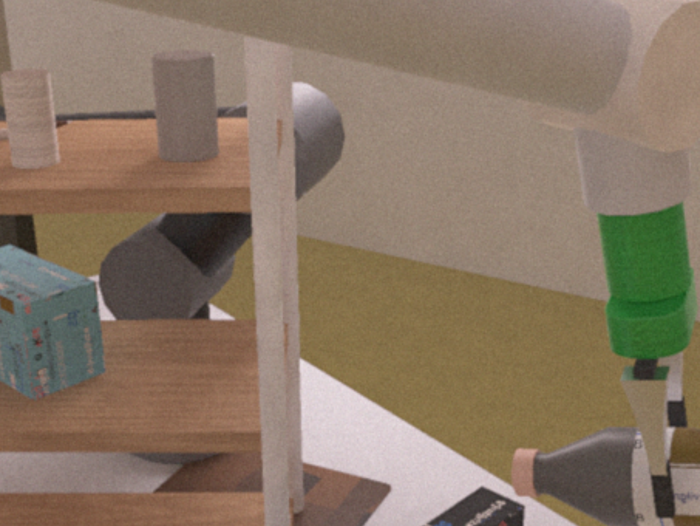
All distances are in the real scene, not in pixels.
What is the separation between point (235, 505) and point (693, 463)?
0.47 metres

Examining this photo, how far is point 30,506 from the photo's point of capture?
0.95 metres

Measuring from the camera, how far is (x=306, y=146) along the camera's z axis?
90.4cm

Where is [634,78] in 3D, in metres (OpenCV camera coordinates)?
(0.131, -0.085, 0.495)

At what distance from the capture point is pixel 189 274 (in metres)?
0.98

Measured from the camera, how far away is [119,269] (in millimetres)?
996

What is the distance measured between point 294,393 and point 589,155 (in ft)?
1.48

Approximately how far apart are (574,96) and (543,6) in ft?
0.18

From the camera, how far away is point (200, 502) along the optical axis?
3.149ft

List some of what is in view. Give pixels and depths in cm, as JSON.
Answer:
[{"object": "cylinder", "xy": [186, 105], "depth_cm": 70.9}]

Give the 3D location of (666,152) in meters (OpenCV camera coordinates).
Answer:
(0.155, -0.054, 0.523)

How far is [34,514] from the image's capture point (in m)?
0.94

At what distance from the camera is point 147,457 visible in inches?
41.37

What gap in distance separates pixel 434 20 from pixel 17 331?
466 millimetres

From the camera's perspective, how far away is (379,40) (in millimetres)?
404
